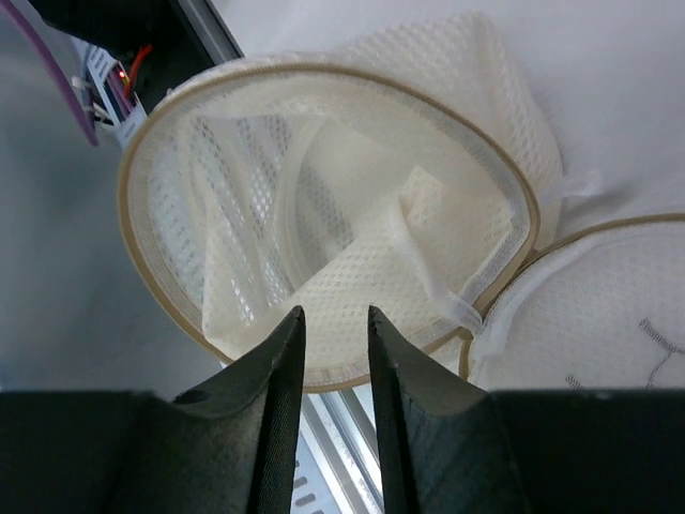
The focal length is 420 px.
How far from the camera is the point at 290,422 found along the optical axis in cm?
9.8

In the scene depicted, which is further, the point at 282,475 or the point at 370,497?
the point at 370,497

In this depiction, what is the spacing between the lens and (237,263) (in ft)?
0.685

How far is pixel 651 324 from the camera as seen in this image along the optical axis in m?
0.172

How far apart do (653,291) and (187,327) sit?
0.209 m

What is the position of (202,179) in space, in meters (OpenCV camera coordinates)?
(-0.066, -0.038, 0.200)

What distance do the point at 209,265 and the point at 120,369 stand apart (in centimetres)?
23.0

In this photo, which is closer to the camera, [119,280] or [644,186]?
[644,186]

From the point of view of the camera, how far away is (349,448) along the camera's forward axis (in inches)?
9.74

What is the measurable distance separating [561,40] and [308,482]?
27.9cm

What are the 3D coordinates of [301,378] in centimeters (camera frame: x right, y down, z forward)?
(-1.1, 3.5, 12.2)

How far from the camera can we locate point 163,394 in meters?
0.336

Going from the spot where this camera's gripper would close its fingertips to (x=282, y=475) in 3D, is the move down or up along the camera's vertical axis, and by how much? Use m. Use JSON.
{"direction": "down", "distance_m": 0.024}

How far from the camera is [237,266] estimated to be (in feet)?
0.684

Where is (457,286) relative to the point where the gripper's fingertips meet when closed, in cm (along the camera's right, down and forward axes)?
(5.4, -0.8, 3.6)

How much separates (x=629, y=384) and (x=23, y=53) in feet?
2.010

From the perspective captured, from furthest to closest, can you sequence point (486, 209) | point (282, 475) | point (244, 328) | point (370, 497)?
point (370, 497) > point (244, 328) > point (486, 209) > point (282, 475)

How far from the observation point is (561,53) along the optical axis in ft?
0.617

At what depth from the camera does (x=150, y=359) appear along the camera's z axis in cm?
34.4

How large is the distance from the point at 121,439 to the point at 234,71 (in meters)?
0.125

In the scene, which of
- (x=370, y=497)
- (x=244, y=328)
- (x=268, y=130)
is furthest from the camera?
(x=268, y=130)

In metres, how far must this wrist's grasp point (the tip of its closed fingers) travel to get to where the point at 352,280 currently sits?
0.049

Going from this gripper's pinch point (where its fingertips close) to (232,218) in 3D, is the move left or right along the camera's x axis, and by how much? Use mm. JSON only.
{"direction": "left", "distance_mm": 52}

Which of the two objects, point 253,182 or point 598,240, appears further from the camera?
point 253,182

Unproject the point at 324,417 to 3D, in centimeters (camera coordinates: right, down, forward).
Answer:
(-1.0, 9.7, 25.6)

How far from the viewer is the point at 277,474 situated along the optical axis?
8.0 cm

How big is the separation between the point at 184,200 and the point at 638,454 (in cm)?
19.4
